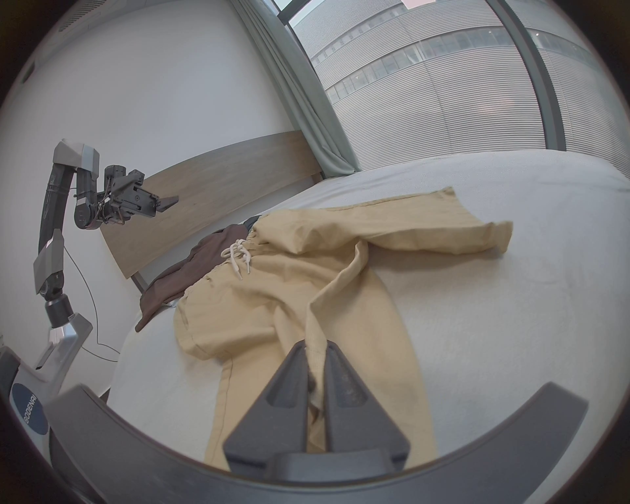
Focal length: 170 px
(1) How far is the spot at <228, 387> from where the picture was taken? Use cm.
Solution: Approximately 11.2 centimeters.
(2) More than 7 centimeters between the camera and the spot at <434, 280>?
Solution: Yes.
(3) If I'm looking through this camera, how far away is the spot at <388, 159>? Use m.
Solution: Approximately 1.021 meters.
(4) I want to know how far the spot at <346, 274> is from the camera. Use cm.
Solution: Approximately 13.9 centimeters.
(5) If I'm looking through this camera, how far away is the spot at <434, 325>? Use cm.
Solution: Approximately 9.3 centimeters.
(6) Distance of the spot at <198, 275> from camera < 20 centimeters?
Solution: No.
